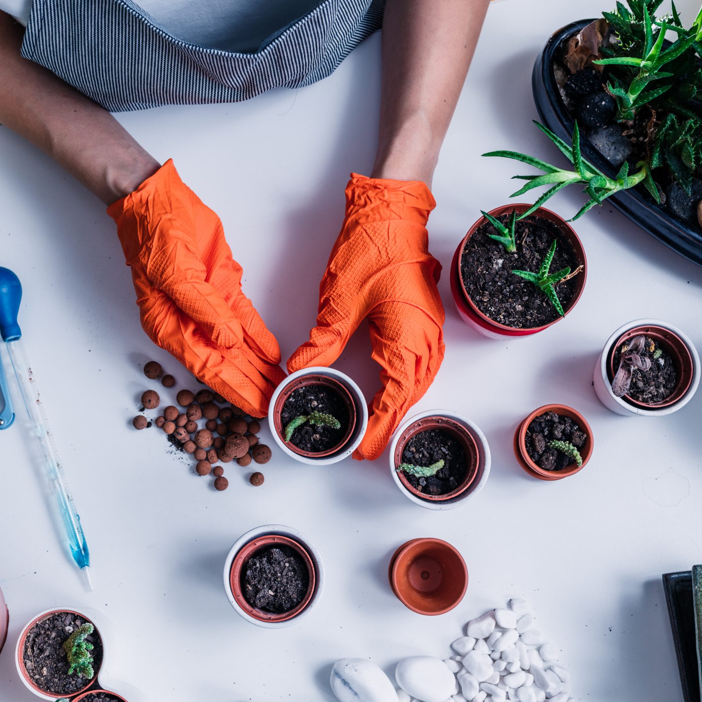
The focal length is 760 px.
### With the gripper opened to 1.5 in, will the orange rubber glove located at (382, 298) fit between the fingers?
no

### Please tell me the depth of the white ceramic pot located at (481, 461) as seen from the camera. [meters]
roughly 0.505 m

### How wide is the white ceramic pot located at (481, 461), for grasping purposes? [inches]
roughly 2.7 in

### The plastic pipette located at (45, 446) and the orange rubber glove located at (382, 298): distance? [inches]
roughly 10.2 in

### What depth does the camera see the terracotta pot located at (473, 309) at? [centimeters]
roughly 51.4 cm

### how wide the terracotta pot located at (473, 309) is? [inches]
roughly 3.9 in

